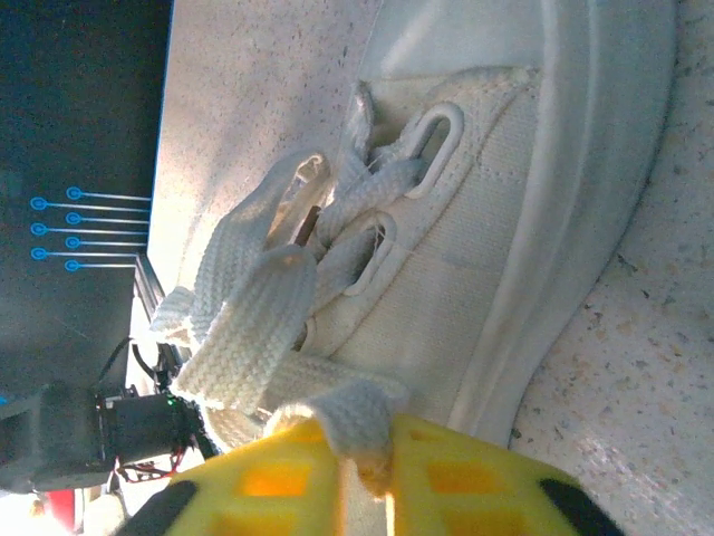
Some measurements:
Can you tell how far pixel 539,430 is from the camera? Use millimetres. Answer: Roughly 140 millimetres.
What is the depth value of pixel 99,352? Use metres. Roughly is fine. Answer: Roughly 0.72 metres.
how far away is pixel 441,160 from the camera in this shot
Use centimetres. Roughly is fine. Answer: Roughly 10 centimetres.
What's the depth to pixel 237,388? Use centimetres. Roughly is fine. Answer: Roughly 10 centimetres.
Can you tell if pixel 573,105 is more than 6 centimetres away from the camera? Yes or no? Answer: Yes.
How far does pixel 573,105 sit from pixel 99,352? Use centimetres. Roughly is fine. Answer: Roughly 80 centimetres.
